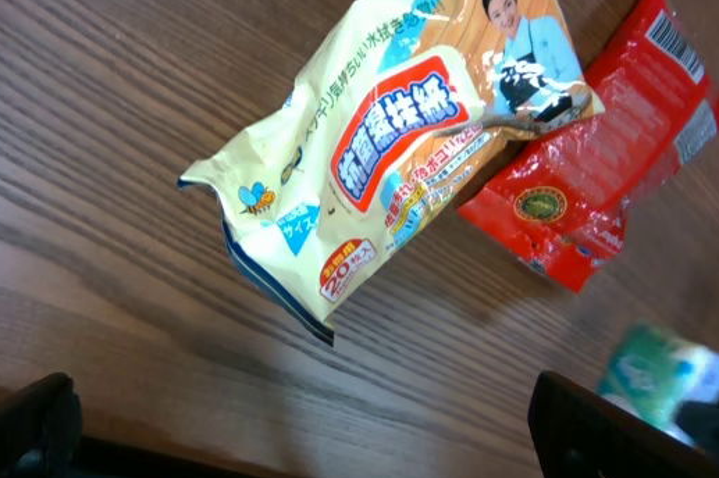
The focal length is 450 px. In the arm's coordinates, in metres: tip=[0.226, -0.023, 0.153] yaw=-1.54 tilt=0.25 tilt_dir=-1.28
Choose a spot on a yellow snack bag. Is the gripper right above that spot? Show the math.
Yellow snack bag: pixel (441, 75)
Going straight down, the gripper lands at: (239, 209)
Gap right in the image: about 0.098 m
Gap up in the image: about 0.057 m
Image right, in the arm's axes = (cos(yaw), sin(yaw)) = (cos(-1.54), sin(-1.54)) = (0.031, -1.000)
Image up, in the arm's axes = (-sin(yaw), cos(yaw)) = (1.000, 0.031)
Move = gap right * image right + gap up * image up = 0.098 * (0.031, -1.000) + 0.057 * (1.000, 0.031) = (0.060, -0.096) m
Goal = tip + move = (0.226, -0.023) + (0.060, -0.096) = (0.286, -0.119) m
Distance to move = sqrt(0.060^2 + (-0.096)^2) = 0.113 m
Lined up (within 0.02 m)? 0.113 >= 0.02, so no
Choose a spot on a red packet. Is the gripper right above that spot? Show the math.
Red packet: pixel (550, 206)
Going straight down, the gripper lands at: (239, 209)
Gap right in the image: about 0.188 m
Gap up in the image: about -0.017 m
Image right, in the arm's axes = (cos(yaw), sin(yaw)) = (cos(-1.54), sin(-1.54)) = (0.031, -1.000)
Image up, in the arm's axes = (-sin(yaw), cos(yaw)) = (1.000, 0.031)
Move = gap right * image right + gap up * image up = 0.188 * (0.031, -1.000) + (-0.017) * (1.000, 0.031) = (-0.011, -0.189) m
Goal = tip + move = (0.226, -0.023) + (-0.011, -0.189) = (0.215, -0.212) m
Distance to move = sqrt((-0.011)^2 + (-0.189)^2) = 0.189 m
Lined up (within 0.02 m)? 0.189 >= 0.02, so no
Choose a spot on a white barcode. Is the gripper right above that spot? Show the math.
White barcode: pixel (664, 35)
Going straight down, the gripper lands at: (239, 209)
Gap right in the image: about 0.239 m
Gap up in the image: about 0.079 m
Image right, in the arm's axes = (cos(yaw), sin(yaw)) = (cos(-1.54), sin(-1.54)) = (0.031, -1.000)
Image up, in the arm's axes = (-sin(yaw), cos(yaw)) = (1.000, 0.031)
Move = gap right * image right + gap up * image up = 0.239 * (0.031, -1.000) + 0.079 * (1.000, 0.031) = (0.086, -0.237) m
Goal = tip + move = (0.226, -0.023) + (0.086, -0.237) = (0.312, -0.260) m
Distance to move = sqrt(0.086^2 + (-0.237)^2) = 0.252 m
Lined up (within 0.02 m)? 0.252 >= 0.02, so no
